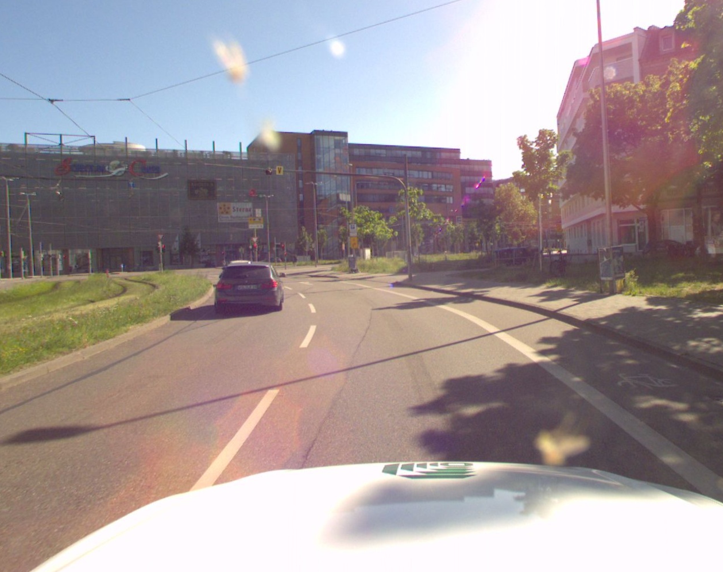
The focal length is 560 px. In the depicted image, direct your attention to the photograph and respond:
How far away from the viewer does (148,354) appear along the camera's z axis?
375 inches

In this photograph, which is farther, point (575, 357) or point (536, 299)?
point (536, 299)

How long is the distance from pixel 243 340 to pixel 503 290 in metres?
10.2

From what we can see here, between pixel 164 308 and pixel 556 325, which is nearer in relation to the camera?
pixel 556 325

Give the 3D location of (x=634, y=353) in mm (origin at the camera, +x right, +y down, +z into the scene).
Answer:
(3882, 946, 7580)

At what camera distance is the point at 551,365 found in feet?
23.6

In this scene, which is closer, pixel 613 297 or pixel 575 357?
pixel 575 357

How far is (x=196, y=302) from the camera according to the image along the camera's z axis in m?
19.0

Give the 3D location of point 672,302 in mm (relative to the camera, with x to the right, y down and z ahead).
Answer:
(6704, 346, 11339)

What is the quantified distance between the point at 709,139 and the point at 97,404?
1831 centimetres

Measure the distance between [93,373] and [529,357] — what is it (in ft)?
19.6

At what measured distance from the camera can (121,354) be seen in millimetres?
9582

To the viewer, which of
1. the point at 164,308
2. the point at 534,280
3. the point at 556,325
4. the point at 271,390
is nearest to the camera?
the point at 271,390

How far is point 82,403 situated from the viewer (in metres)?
6.45

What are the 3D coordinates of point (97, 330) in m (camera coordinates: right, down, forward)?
(-4.91, 0.79, 11.22)

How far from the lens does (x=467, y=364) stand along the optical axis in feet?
24.6

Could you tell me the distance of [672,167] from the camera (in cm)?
2202

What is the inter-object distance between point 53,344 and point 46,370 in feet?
4.80

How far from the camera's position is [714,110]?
41.9 feet

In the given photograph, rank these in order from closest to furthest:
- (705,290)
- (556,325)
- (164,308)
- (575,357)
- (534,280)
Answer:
(575,357) → (556,325) → (705,290) → (164,308) → (534,280)

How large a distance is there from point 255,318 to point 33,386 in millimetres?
7349

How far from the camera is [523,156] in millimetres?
21980

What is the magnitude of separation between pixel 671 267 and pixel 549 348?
16533mm
